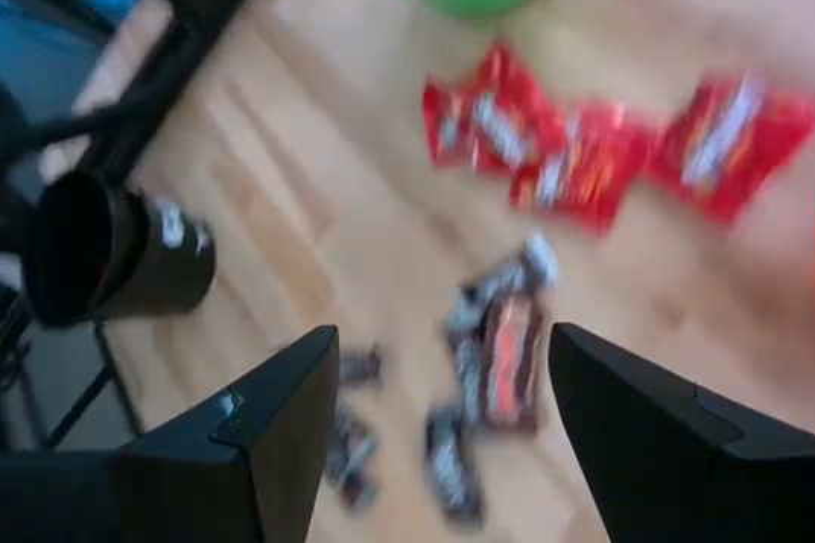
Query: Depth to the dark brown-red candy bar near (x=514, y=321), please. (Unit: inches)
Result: roughly 12.4 inches
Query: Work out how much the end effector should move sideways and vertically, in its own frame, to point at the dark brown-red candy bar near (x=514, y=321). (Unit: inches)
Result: right: 2.2 inches, down: 3.5 inches
